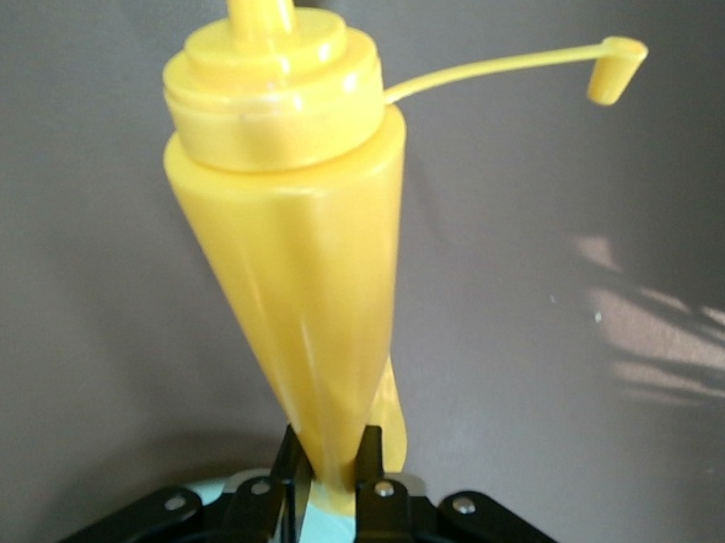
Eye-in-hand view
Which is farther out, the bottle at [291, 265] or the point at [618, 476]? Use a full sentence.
Out of the bottle at [291, 265] and the point at [618, 476], the one further from the camera is the point at [618, 476].
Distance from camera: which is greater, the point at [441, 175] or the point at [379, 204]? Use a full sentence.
Between the point at [441, 175] and the point at [379, 204], the one lying at greater depth is the point at [441, 175].
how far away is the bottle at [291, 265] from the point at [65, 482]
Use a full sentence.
Measured in 3D, the distance from the point at [65, 482] to the bottle at [291, 265] is 23.8 centimeters.
